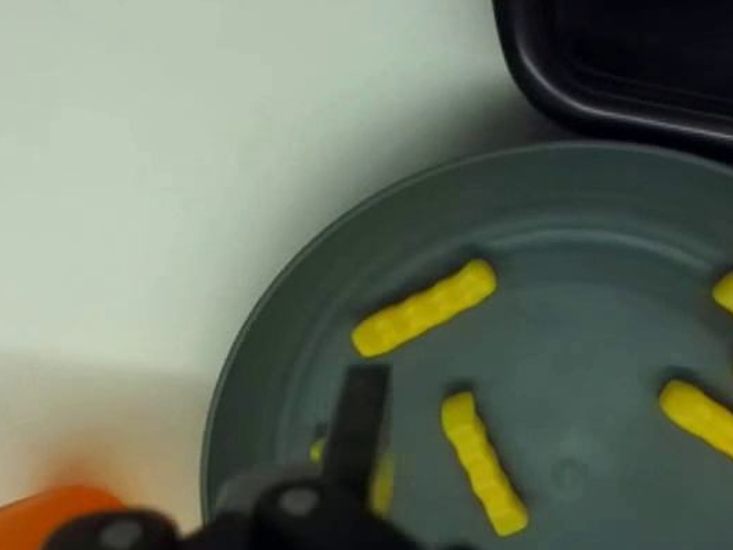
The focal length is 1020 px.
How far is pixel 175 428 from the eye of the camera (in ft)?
1.259

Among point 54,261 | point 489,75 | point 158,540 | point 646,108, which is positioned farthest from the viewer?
point 54,261

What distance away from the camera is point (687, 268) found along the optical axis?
33.0 cm

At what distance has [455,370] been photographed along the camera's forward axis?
1.168 feet

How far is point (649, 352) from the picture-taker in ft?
1.122

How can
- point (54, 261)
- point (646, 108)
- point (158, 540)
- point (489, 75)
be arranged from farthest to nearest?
point (54, 261)
point (489, 75)
point (646, 108)
point (158, 540)

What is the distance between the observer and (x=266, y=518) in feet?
0.373

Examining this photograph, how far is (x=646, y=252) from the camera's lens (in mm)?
331

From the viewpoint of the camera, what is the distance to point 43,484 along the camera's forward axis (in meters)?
0.399

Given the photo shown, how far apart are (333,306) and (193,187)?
6.4 cm

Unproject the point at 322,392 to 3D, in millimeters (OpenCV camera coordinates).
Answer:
(-15, 42, 362)

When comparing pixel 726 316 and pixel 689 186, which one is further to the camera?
pixel 726 316

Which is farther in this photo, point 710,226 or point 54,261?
point 54,261

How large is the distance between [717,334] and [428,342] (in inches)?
3.89

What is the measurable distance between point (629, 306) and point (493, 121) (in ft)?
0.256

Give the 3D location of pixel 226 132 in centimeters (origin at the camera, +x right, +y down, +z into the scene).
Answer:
(-4.6, -4.8, 34.8)

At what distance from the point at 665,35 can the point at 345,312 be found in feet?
0.457

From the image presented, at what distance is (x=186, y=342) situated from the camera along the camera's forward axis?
37.3 cm

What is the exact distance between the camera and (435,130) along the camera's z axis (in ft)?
1.103

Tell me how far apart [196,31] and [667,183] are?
0.525ft

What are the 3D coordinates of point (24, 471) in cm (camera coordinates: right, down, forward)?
(-12.8, 7.4, 39.8)

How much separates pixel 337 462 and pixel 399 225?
206 millimetres

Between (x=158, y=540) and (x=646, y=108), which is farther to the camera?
(x=646, y=108)
